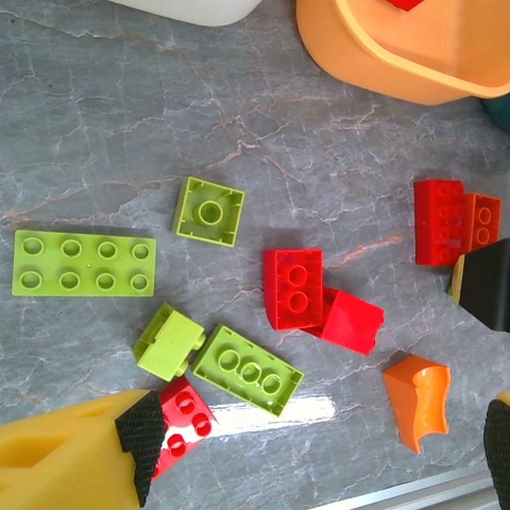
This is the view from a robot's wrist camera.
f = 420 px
If the orange tub at (447, 50) gets towed away from the middle of the image, which side goes last, right or left?
left
Which direction, left or right, would a camera pan that heads toward the orange block at (417, 383)?
right
If this photo were flipped top-to-bottom, on which side of centre would the orange tub at (447, 50) be: right or left?
right
